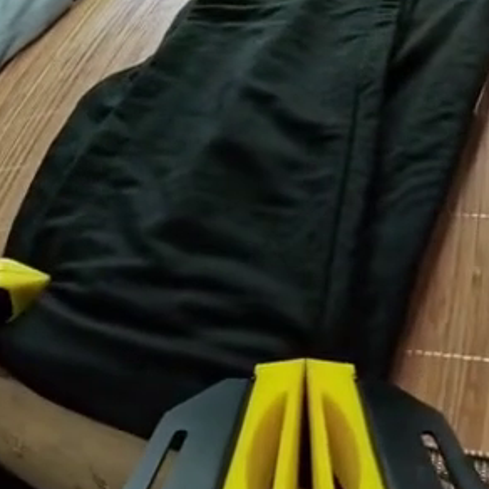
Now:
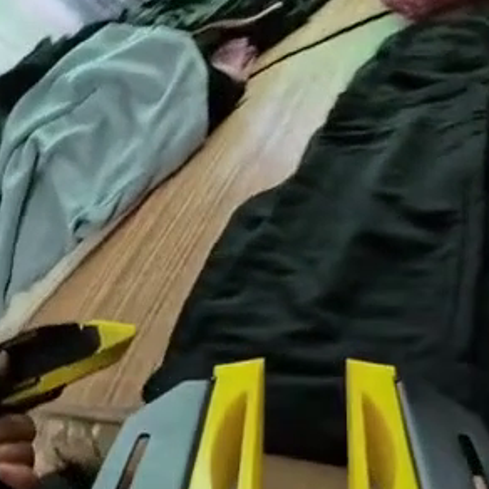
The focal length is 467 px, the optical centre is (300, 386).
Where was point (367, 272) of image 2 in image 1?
[221, 194]
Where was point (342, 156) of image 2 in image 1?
[214, 35]
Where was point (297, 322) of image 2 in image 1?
[133, 255]
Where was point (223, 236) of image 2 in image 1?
[67, 126]
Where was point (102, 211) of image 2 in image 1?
out of view
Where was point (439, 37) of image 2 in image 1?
out of view
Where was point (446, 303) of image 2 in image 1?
[312, 251]
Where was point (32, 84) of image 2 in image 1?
out of view
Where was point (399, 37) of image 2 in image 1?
out of view
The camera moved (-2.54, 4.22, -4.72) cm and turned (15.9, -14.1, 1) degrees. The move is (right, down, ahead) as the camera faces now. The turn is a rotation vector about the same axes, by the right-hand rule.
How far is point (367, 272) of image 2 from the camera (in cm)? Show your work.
In image 1: (221, 194)
Lens distortion: too large to triangulate
Estimated depth ≈ 29.7 cm
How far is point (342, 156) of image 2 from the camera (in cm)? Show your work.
In image 1: (214, 35)
Lens distortion: too large to triangulate
Estimated depth ≈ 40.3 cm
